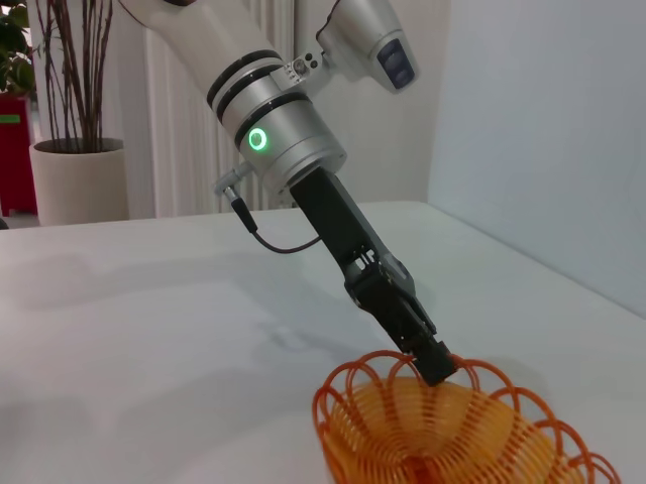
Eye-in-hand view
Checking: how far is the spot at (381, 209) from my camera right now? Report lengths in millimeters. Number only.
=> 837
If I'm looking through this camera, how far away is the spot at (270, 373)? Report lengths in millimeters. Number only.
=> 431
Length of the straight line joining the spot at (363, 139) and the spot at (90, 399)? Report lengths in millimeters. Number only.
=> 1009
camera to the spot at (363, 139) distance pls
Report lengths in millimeters. Number only.
=> 1323
checking depth order, the spot at (143, 113) or the spot at (90, 399) nearer the camera?
=> spot at (90, 399)
